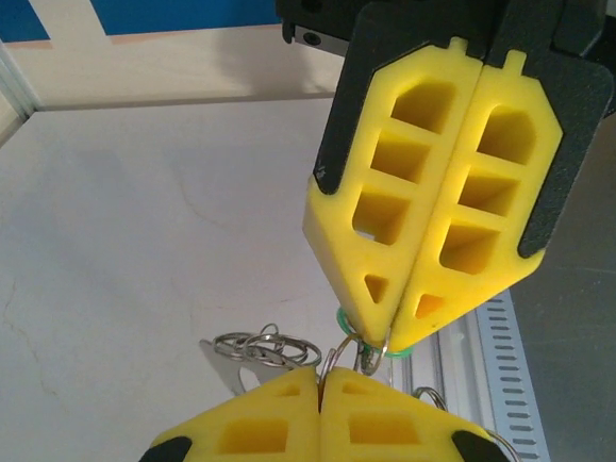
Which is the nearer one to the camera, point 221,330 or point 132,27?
point 221,330

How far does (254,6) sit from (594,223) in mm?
594

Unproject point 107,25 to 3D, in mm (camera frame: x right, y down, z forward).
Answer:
(-352, -363, 739)

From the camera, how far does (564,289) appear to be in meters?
0.443

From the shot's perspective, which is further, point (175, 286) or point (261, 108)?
point (261, 108)

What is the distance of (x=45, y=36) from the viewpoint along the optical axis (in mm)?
771

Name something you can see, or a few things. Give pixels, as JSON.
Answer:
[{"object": "keyring", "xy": [337, 351]}, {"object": "keys", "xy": [253, 350]}]

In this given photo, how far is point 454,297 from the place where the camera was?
0.086 m

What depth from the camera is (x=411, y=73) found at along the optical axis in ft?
0.263

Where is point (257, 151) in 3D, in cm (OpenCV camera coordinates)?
(-8.0, -12.7, 67.7)

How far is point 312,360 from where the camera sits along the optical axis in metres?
0.427

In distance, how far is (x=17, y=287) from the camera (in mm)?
545

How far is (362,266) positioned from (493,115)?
0.040m

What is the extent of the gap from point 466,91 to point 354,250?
0.038 meters

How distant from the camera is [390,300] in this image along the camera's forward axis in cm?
8.7

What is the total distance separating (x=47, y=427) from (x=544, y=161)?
49.9cm

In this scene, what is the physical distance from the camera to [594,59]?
0.341 feet

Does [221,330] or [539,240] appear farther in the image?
[221,330]
